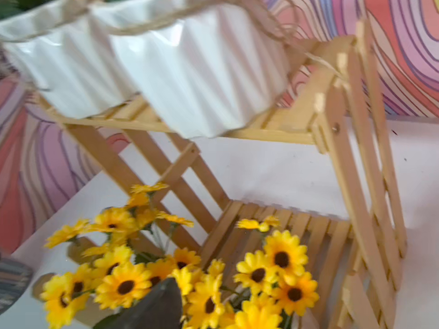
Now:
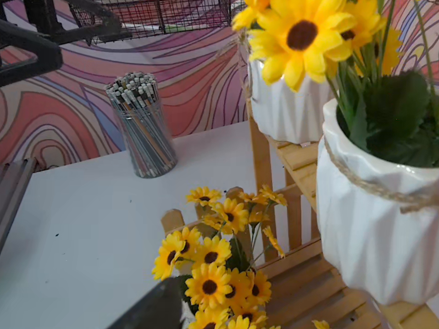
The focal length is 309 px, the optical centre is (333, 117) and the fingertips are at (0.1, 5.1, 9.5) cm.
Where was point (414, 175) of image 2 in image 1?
out of view
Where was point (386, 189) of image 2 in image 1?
[166, 13]
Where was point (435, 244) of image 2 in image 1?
[234, 35]
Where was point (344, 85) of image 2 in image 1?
out of view
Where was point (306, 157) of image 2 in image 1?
[137, 105]
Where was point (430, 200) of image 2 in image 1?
[202, 0]
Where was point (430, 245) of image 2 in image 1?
[231, 38]
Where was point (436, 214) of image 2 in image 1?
[217, 12]
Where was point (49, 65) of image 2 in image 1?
out of view
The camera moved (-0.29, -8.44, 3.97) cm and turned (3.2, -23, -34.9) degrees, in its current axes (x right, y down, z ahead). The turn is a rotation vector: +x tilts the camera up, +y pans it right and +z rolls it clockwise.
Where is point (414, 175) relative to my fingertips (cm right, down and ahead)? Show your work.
Same point in image 1: out of view, so can't triangulate
Depth ≈ 11.9 cm
Right of the camera = (x - centre x) × depth / focal length = (414 - 333) × 11.9 / 309 = 3.1 cm
Down from the camera = (y - centre y) × depth / focal length = (175 - 117) × 11.9 / 309 = 2.2 cm
Offset = (right, down, depth) - fingertips = (3.1, 2.2, 11.9) - (0.1, 5.1, 9.5) = (3.0, -2.9, 2.4) cm
Is that point where the fingertips would close? no
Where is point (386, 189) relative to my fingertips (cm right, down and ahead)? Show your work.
Same point in image 1: (166, 13)
Lens distortion: small
Corrected for the turn = (166, 13) rotated by (-3.2, 23, 34.9) degrees = (372, 4)
Disparity in y = 4 - 189 = -185 px
Pixels from centre = 4 - 117 = -113 px
Depth = (focal length × move down - pixels from centre × move ahead) / disparity = (309 × (-8.44) - (-113) × 3.97) / (-185) = (-2607.96 - (-448.61)) / (-185) = -2159.35 / (-185) = 11.7 cm
Right of the camera = (x - centre x) × depth / focal length = (386 - 333) × 11.7 / 309 = 2.0 cm
Down from the camera = (y - centre y) × depth / focal length = (189 - 117) × 11.7 / 309 = 2.7 cm
Offset = (right, down, depth) - fingertips = (2.0, 2.7, 11.7) - (0.1, 5.1, 9.5) = (1.9, -2.4, 2.2) cm
Is that point where the fingertips would close? no
